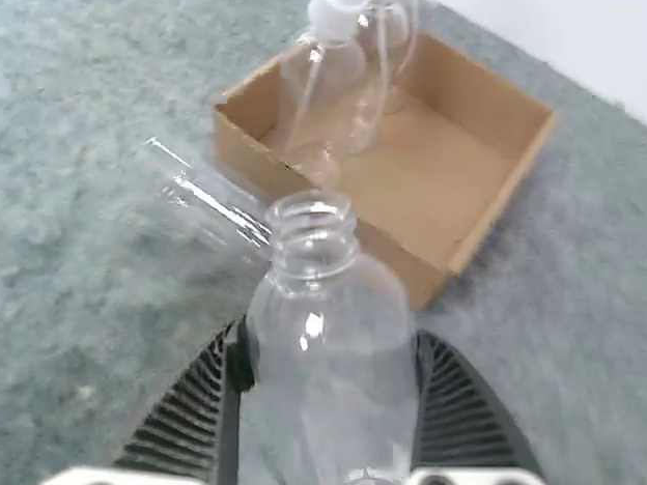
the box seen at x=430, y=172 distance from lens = 34.5 centimetres
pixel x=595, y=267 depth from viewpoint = 31.7 centimetres
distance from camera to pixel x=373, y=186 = 33.2 centimetres
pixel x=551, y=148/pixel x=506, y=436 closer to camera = Pixel x=506, y=436
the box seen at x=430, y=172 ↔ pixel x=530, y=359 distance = 14.7 centimetres
